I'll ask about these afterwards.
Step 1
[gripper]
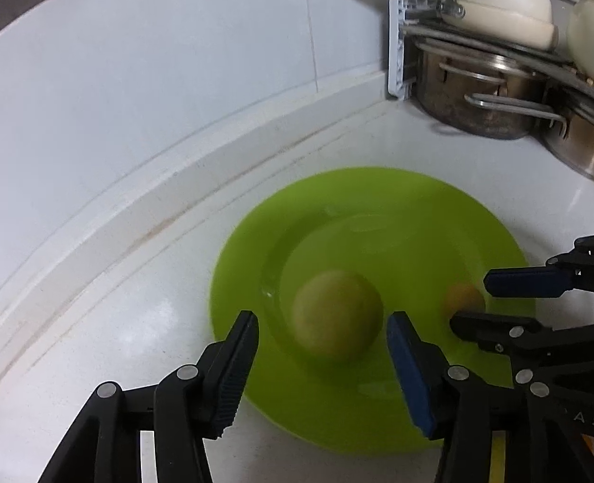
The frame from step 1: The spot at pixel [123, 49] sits 163mm from the camera.
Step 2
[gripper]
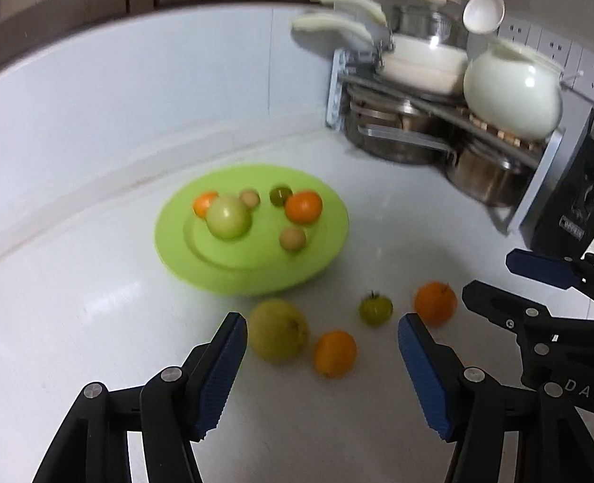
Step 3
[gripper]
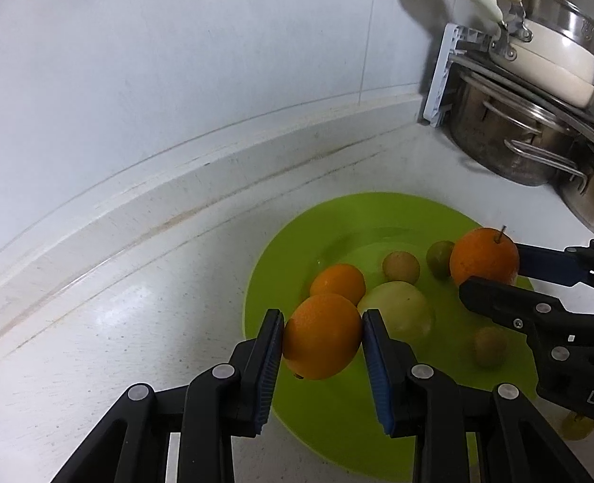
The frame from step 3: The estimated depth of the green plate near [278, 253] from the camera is 201mm.
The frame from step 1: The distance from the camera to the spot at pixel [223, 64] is 232mm.
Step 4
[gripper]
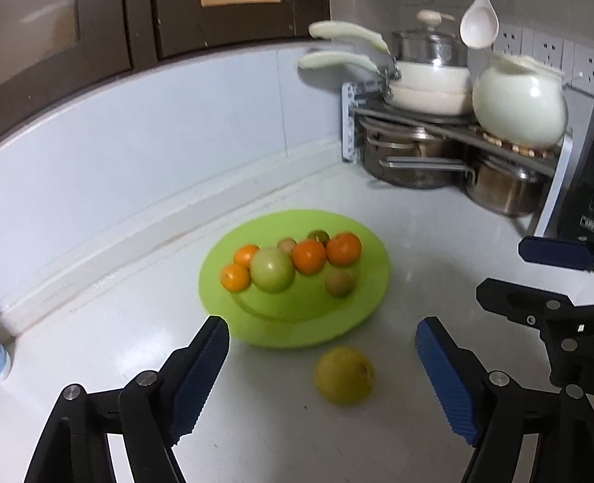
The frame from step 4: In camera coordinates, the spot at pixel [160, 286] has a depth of 350mm.
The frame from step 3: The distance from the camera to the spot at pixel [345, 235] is 221mm.
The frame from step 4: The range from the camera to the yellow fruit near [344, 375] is 194mm.
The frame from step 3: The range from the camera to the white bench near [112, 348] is 169mm.
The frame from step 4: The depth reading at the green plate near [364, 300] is 282mm.
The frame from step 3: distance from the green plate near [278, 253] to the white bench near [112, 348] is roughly 143mm
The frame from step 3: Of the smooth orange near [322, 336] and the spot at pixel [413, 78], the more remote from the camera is the spot at pixel [413, 78].
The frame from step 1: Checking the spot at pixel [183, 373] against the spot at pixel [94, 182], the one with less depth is the spot at pixel [183, 373].
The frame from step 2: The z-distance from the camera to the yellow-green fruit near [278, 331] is 195mm.
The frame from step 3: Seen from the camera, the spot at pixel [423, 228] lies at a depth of 227mm.
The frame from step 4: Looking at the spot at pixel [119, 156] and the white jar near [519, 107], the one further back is the spot at pixel [119, 156].
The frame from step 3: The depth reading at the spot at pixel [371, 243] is 225mm.
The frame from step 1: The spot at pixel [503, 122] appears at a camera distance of 274mm.
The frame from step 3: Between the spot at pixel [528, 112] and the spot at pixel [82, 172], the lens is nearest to the spot at pixel [82, 172].
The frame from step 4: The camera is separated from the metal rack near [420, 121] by 394mm.
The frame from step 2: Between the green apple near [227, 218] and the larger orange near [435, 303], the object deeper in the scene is the green apple.
